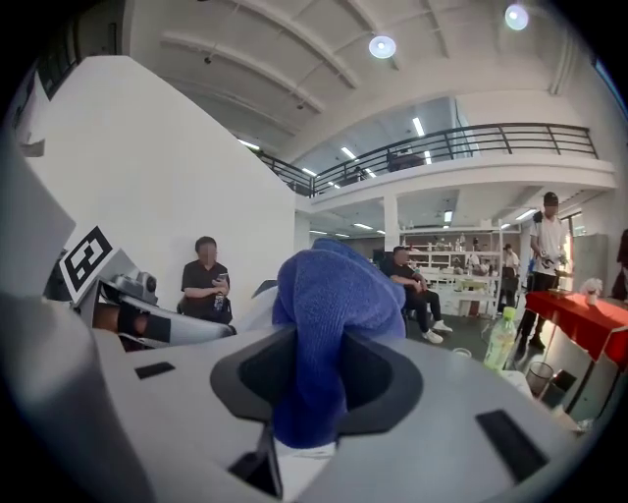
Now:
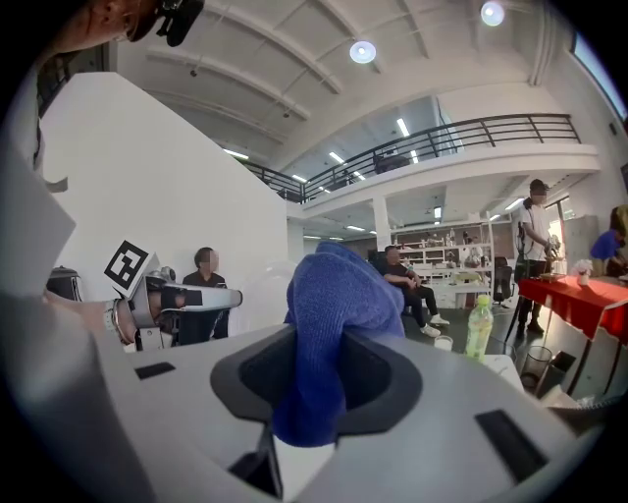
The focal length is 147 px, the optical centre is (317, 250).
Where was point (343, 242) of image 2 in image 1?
[349, 239]
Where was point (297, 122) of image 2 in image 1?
[311, 114]
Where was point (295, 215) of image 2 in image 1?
[303, 209]
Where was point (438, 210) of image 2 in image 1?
[448, 214]
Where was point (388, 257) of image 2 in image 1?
[395, 258]
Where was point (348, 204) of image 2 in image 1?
[358, 201]
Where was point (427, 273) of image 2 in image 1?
[433, 277]
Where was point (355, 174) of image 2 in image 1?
[367, 171]
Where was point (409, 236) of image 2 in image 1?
[417, 238]
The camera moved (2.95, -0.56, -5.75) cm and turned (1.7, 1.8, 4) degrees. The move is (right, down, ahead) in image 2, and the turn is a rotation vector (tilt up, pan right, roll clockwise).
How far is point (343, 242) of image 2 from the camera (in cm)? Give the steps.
Same point in image 1: (349, 239)
Lens distortion: small
Corrected for the turn = (349, 239) rotated by (-1.7, -1.8, -4) degrees = (343, 241)
Disparity in y = 241 - 242 = -1 px, too small to triangulate
Depth ≈ 827.0 cm
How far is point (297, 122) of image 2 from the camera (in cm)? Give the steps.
Same point in image 1: (311, 114)
Lens distortion: too large to triangulate
Depth ≈ 460.0 cm
